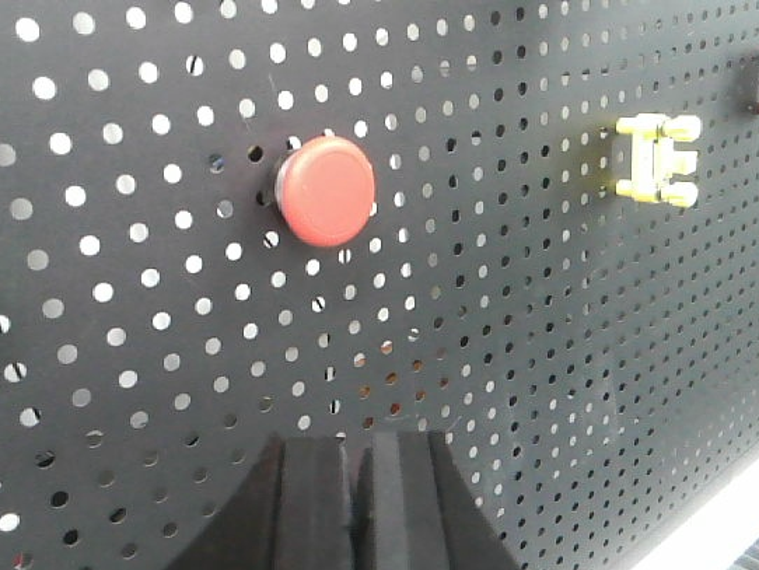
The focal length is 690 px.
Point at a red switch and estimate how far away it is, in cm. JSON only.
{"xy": [324, 182], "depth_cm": 23.6}
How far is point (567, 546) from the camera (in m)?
0.425
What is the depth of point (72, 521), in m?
0.232
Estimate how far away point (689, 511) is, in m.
0.520
